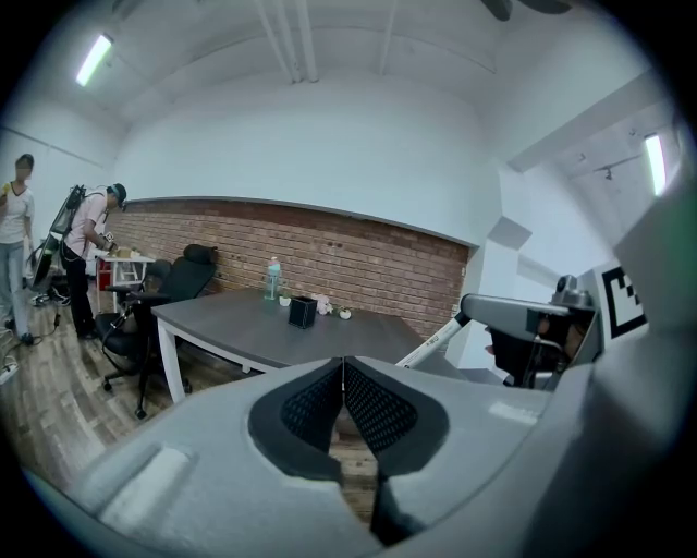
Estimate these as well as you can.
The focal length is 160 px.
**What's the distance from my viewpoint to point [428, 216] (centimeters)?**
109.1 centimeters or so.

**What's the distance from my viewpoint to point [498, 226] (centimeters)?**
95.8 centimeters or so.

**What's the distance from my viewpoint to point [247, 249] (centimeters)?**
123.4 centimeters or so.

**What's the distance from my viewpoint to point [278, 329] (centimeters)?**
62.2 centimeters or so.

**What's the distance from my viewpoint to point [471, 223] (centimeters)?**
109.6 centimeters or so.

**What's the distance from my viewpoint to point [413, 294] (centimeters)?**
125.1 centimeters or so.

